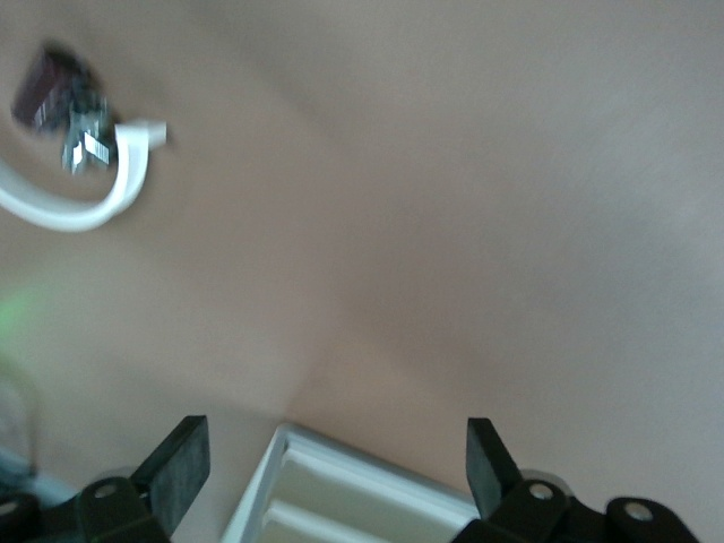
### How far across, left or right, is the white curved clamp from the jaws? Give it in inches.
left by 10.0

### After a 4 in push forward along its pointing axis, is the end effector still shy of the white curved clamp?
yes

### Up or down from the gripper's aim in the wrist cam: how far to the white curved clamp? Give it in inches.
up by 3.9

